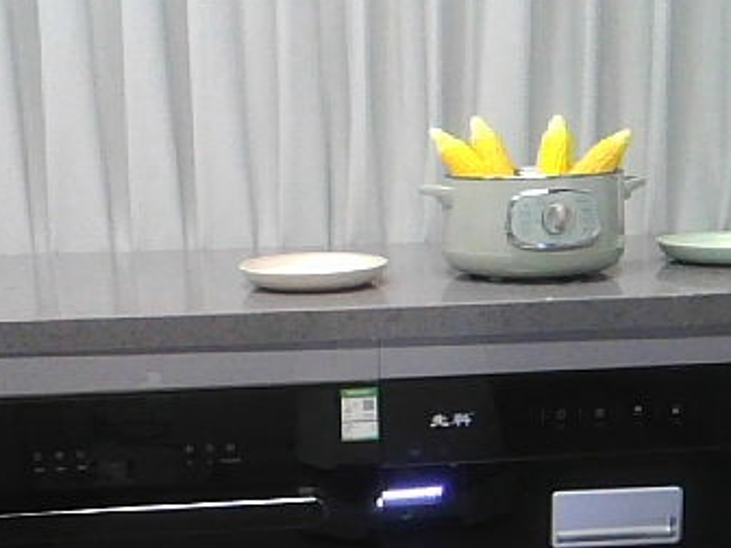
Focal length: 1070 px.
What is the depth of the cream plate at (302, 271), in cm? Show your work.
True size: about 17.9 cm
Opposite edges: (242, 271), (381, 271)
Apparent size = 381 - 242 = 139 px
Distance = focal length * true size / apparent size = 1070 * 17.9 / 139 = 137.8 cm
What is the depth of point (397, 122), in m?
1.85
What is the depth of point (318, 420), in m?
1.29
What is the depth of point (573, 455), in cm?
133.4
